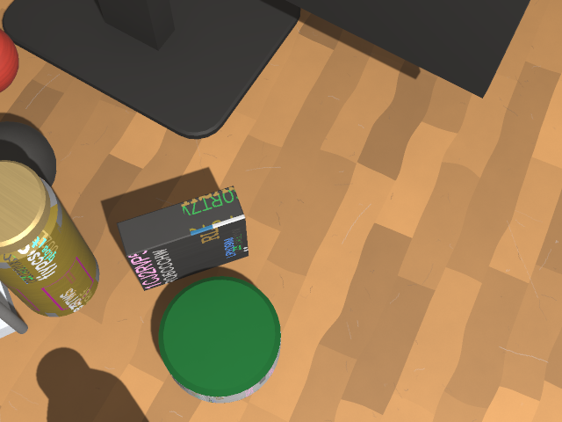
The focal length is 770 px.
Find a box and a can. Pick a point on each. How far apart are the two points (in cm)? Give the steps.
Box: pixel (185, 238), depth ≈ 51.7 cm
Can: pixel (219, 338), depth ≈ 53.1 cm
Difference across the image ≈ 7.3 cm
Depth difference = 53.1 − 51.7 = 1.4 cm
Straight-line distance = √(difference across the image² + depth difference²) = √(7.3² + 1.4²) = 7.4 cm
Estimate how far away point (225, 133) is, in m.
0.633
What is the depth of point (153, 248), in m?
0.513
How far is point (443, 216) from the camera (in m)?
0.606
